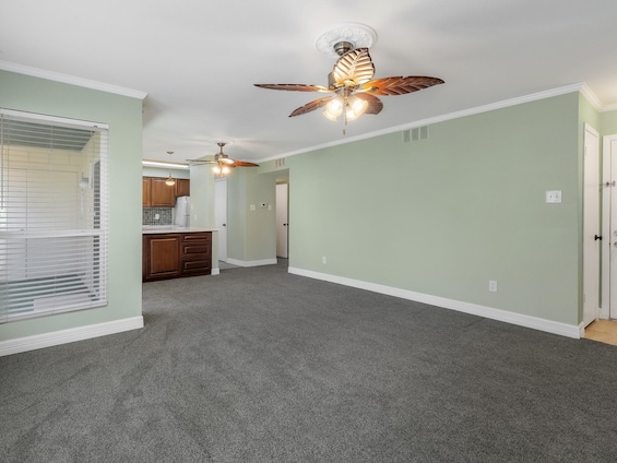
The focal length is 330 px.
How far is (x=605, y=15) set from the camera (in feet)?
7.22

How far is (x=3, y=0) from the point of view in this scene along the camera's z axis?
190cm

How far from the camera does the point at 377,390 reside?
2.30 meters

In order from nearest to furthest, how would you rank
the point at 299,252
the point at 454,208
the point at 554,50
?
1. the point at 554,50
2. the point at 454,208
3. the point at 299,252

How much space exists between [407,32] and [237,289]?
4.13 m

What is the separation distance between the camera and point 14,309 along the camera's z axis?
2.76 metres

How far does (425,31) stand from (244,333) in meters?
3.02

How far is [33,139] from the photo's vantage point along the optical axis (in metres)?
2.83

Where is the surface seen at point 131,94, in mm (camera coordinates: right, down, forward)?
(-1806, -1396, 3274)

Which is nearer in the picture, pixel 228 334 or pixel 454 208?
pixel 228 334

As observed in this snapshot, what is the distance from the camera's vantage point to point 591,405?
7.19 ft

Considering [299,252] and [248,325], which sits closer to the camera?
[248,325]

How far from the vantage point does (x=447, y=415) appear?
6.65ft

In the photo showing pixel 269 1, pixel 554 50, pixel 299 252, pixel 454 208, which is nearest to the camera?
pixel 269 1

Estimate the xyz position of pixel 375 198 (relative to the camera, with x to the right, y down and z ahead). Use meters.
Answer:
(1.03, -0.52, 5.15)

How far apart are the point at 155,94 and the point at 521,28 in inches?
128

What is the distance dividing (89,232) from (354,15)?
295 cm

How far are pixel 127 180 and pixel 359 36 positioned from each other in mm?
2535

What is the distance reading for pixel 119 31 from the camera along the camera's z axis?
2240 mm

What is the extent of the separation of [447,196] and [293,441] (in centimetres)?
353

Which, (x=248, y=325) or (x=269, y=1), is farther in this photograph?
(x=248, y=325)

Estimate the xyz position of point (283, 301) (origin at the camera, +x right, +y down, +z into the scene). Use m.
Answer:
(-0.35, 0.98, 4.54)

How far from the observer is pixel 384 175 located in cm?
500
